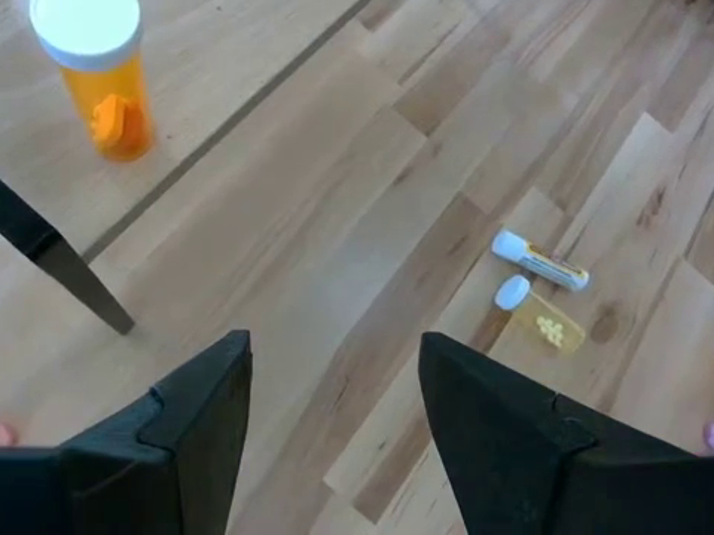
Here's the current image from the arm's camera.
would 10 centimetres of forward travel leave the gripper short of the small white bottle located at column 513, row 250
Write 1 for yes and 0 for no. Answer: 1
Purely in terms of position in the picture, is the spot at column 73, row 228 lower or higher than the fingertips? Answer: higher
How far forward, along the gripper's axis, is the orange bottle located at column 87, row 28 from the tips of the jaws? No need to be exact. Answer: 4 centimetres
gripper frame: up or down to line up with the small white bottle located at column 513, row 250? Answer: down
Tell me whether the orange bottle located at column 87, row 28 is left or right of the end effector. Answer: left
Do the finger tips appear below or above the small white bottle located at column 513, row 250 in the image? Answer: below
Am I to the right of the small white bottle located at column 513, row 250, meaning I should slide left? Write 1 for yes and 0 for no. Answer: 0
